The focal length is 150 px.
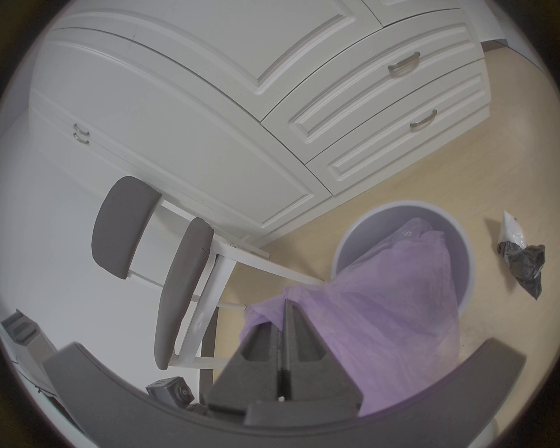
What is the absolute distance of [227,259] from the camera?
0.302 m

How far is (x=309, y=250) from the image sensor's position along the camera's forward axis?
2.084ft

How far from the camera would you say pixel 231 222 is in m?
0.689

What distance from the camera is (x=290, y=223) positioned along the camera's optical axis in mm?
706

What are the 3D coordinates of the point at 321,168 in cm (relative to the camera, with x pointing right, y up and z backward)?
(13.3, 18.1, -46.1)

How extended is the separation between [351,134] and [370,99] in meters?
0.111

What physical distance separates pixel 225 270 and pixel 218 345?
89.4 centimetres

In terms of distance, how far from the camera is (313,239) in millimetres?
645

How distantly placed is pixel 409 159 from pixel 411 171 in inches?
1.66

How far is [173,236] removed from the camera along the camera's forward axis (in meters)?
0.771

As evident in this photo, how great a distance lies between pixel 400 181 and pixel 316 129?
1.188ft

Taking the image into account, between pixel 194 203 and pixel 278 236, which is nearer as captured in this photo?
pixel 194 203

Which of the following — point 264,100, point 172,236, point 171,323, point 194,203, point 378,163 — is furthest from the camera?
point 172,236

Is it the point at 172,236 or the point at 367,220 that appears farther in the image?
the point at 172,236

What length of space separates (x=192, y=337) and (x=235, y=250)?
0.750 ft

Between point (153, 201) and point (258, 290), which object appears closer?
point (153, 201)

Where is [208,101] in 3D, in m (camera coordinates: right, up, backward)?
(-0.178, 0.306, -0.290)

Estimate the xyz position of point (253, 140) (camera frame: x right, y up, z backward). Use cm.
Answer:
(-7.2, 23.5, -38.6)

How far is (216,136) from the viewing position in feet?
1.213

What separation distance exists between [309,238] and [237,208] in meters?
0.338

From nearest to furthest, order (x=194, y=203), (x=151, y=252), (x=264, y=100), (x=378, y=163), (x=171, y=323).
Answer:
(x=171, y=323) → (x=264, y=100) → (x=378, y=163) → (x=194, y=203) → (x=151, y=252)

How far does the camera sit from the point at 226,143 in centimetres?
38.8

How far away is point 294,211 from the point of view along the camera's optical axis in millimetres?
634
